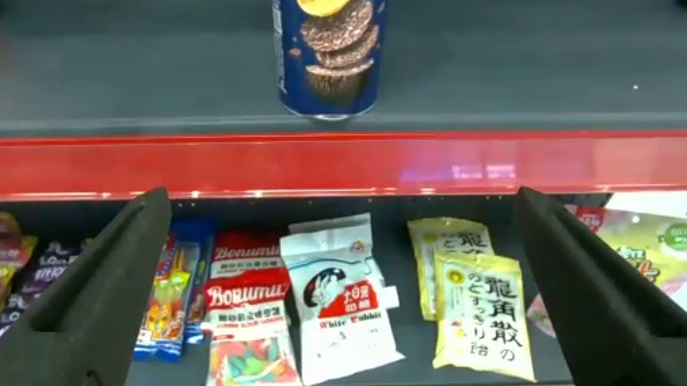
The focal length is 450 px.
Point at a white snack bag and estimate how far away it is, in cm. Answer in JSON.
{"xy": [343, 298], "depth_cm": 62.2}
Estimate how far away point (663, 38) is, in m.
0.36
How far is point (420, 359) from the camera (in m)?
0.60
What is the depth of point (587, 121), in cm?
27.3
